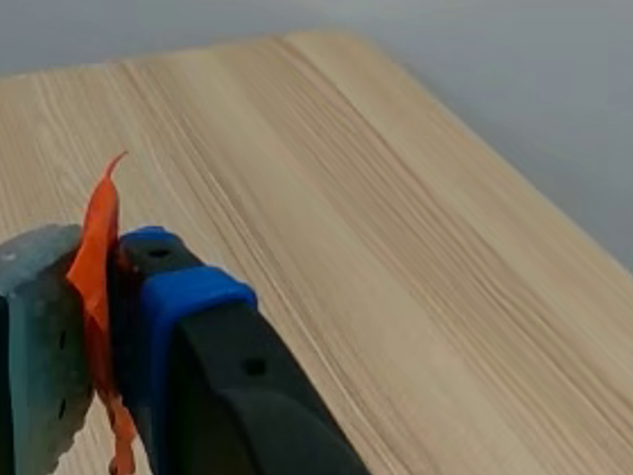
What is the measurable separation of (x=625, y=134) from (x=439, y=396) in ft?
1.480

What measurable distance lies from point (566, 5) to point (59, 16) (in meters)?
0.465

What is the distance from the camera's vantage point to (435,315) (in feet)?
1.806

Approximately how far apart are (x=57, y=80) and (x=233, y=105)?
0.147 meters

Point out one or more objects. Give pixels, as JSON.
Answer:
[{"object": "orange-red tag", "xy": [100, 265]}]

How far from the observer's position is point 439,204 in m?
0.641

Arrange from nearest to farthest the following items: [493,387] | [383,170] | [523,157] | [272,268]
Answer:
[493,387]
[272,268]
[383,170]
[523,157]

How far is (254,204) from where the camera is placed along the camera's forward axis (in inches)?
24.08

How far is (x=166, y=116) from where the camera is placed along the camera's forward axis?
68.4cm

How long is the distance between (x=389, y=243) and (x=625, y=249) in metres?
0.419

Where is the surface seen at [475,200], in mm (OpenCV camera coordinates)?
(110, -26, 649)

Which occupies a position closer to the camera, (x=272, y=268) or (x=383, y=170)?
(x=272, y=268)

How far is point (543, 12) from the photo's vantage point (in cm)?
79.4

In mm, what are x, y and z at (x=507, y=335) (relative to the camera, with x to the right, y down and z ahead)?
(111, 58, 544)

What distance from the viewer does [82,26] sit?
0.849 meters

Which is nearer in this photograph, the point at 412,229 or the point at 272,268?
the point at 272,268

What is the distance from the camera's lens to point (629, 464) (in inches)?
18.92

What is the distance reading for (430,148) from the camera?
69.6 cm
